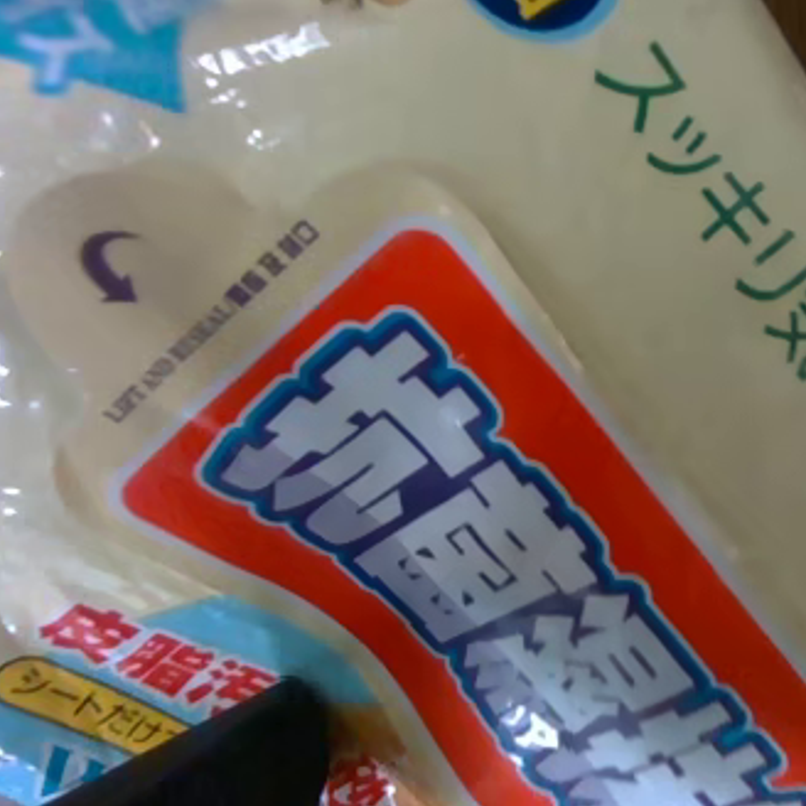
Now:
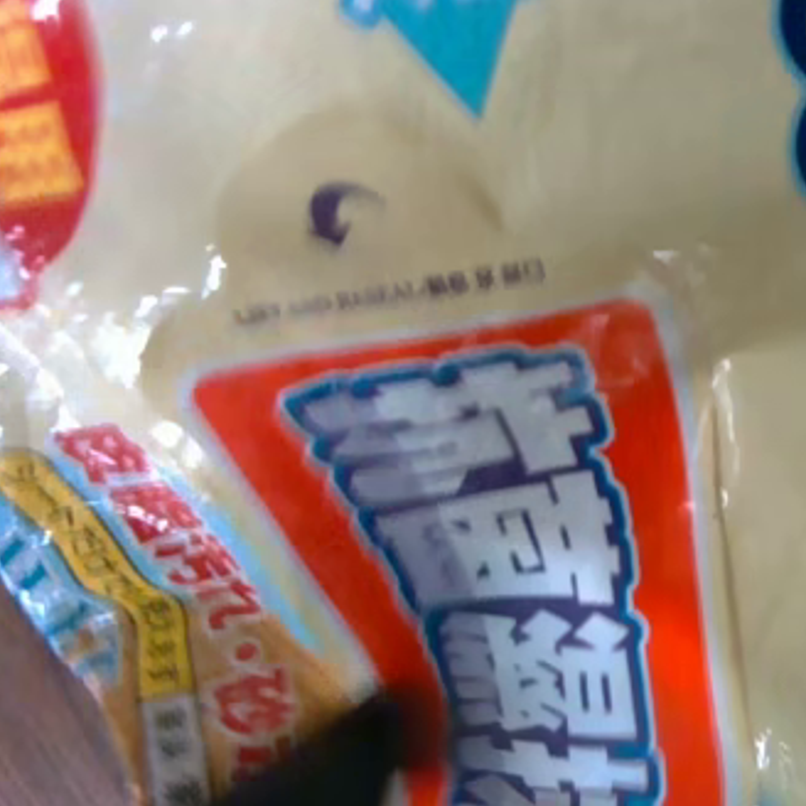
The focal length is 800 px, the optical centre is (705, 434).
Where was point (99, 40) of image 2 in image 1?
out of view
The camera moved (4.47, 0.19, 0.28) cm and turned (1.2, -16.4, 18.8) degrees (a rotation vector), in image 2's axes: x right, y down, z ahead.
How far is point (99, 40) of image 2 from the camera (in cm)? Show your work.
Same point in image 1: out of view, so can't triangulate
Estimated depth ~ 8.2 cm
